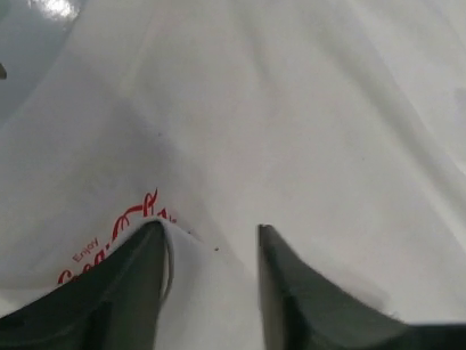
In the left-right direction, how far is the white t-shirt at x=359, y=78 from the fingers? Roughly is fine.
Should be 7 centimeters to the right.
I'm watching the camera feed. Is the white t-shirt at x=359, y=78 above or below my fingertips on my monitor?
The white t-shirt at x=359, y=78 appears above the fingertips in the frame.
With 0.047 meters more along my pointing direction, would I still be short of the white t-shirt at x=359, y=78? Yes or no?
yes
